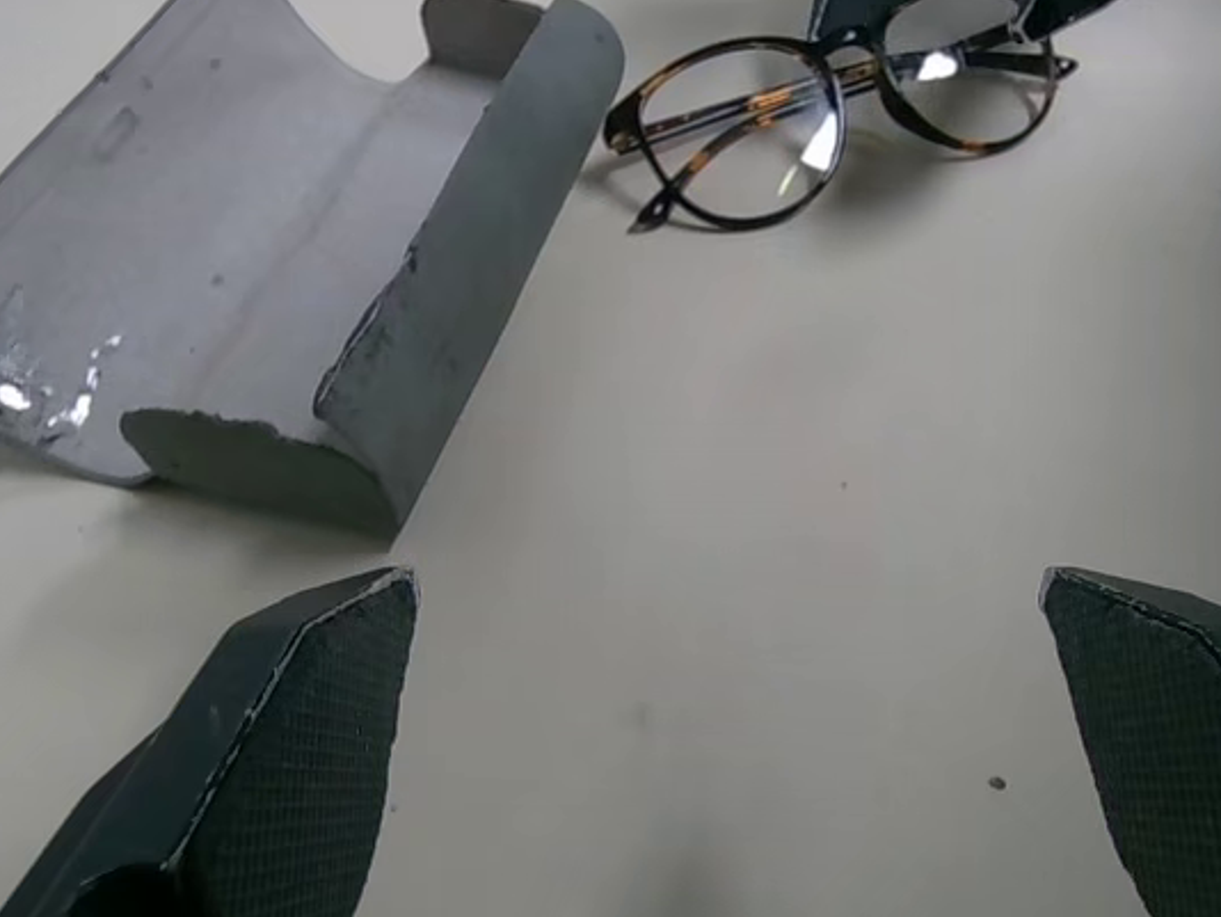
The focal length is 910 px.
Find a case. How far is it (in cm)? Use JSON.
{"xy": [261, 241], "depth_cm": 24.1}
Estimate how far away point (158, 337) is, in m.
0.220
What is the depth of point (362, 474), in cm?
17.3
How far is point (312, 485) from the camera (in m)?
0.181
